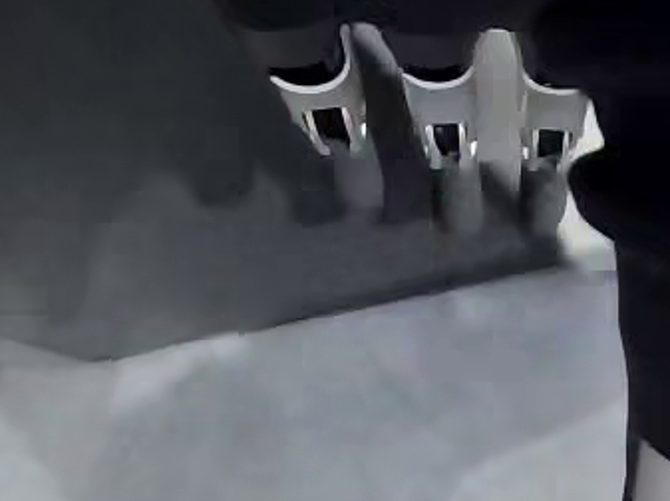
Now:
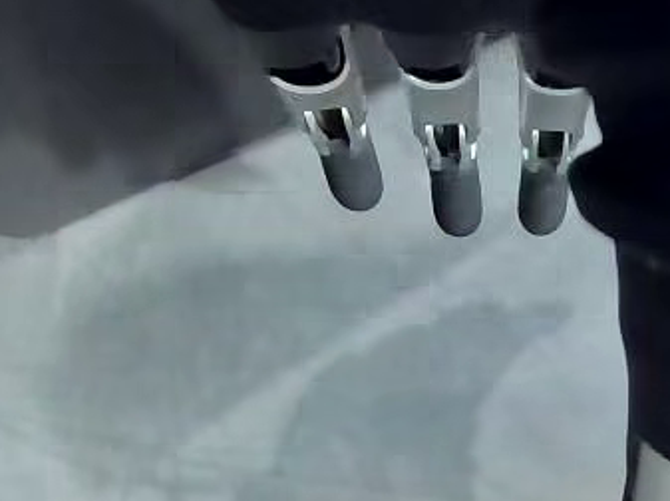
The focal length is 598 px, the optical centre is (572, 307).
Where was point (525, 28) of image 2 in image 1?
on the gripper
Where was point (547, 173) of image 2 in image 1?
on the gripper
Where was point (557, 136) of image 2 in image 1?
on the gripper
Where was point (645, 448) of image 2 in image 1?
on the gripper
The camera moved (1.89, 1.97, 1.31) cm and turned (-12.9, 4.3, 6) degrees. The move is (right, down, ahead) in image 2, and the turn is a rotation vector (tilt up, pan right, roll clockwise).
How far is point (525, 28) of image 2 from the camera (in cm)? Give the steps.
In image 1: it moves with the camera, so can't triangulate
Depth ≈ 6.8 cm
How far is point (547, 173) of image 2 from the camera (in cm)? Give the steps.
In image 1: it moves with the camera, so can't triangulate
Depth ≈ 16.0 cm
